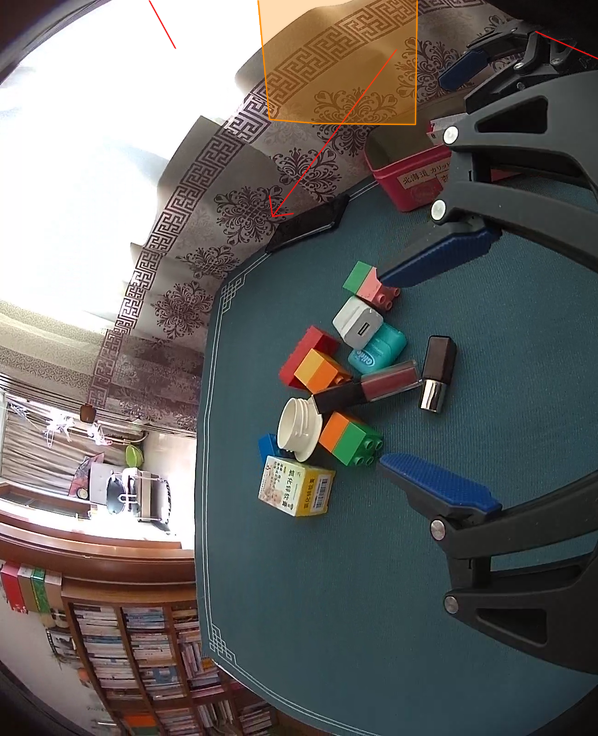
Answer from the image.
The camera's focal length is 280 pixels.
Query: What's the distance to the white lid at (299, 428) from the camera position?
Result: 0.243m.
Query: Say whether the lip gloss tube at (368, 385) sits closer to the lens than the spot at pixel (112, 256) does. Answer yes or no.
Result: Yes.
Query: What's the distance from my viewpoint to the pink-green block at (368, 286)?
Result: 0.245m.
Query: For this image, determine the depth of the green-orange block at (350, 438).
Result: 0.219m.
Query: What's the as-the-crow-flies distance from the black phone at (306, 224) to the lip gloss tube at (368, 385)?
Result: 0.296m.
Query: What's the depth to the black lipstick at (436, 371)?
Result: 0.197m.
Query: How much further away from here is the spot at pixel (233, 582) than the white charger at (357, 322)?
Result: 0.072m.
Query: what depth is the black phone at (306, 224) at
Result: 0.391m.
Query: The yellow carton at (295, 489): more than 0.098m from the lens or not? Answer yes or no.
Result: Yes.
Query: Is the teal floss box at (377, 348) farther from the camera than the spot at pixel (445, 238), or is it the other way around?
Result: The teal floss box at (377, 348).
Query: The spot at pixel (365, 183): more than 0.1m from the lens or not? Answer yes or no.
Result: Yes.
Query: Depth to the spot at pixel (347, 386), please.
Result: 0.226m.
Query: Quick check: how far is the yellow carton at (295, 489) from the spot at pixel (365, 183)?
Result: 0.407m.
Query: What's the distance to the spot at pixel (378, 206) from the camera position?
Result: 0.303m.
